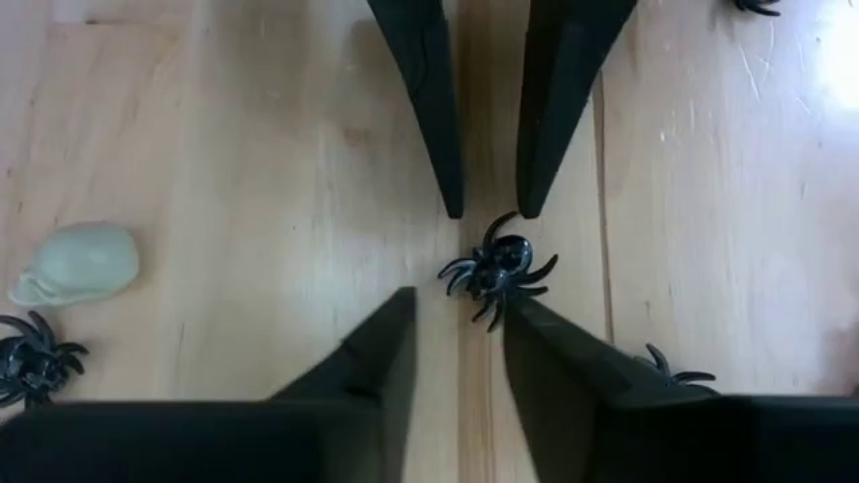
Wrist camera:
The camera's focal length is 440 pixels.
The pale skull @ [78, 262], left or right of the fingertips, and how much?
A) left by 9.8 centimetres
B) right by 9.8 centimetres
A
